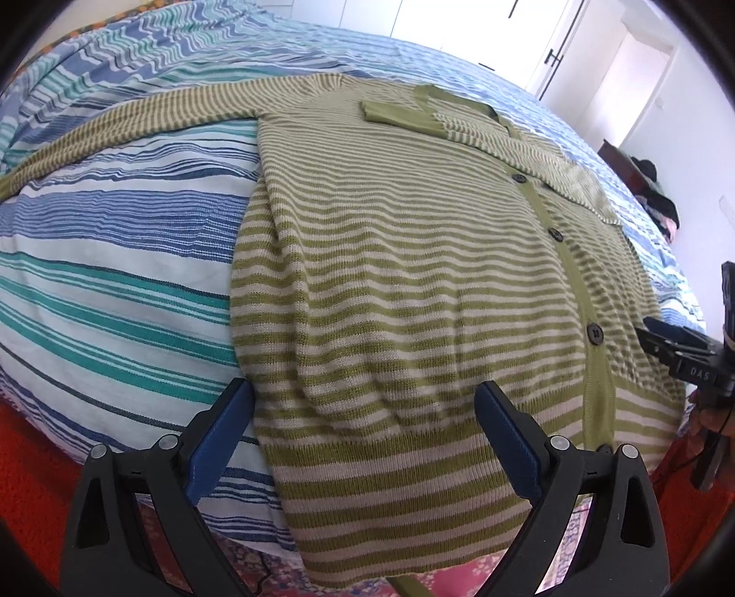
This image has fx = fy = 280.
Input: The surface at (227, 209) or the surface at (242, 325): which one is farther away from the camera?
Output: The surface at (227, 209)
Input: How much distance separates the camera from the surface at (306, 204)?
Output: Approx. 13.1 centimetres
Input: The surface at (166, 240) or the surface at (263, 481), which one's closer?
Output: The surface at (263, 481)
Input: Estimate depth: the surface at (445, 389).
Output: Approx. 10.0 centimetres
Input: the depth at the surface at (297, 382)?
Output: Approx. 9.1 centimetres
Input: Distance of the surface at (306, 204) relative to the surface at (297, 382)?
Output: Approx. 8.6 centimetres
